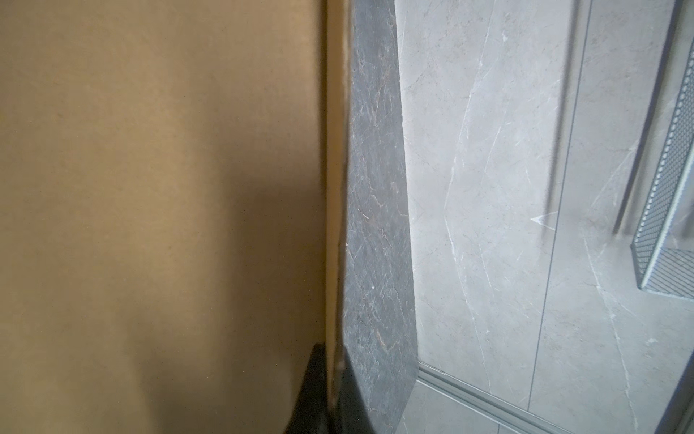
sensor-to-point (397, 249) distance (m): 0.451
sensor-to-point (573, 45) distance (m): 0.305
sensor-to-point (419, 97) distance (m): 0.424
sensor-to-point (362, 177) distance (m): 0.337
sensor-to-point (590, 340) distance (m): 0.411
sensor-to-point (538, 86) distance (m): 0.335
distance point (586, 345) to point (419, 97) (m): 0.494
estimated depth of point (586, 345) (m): 0.417
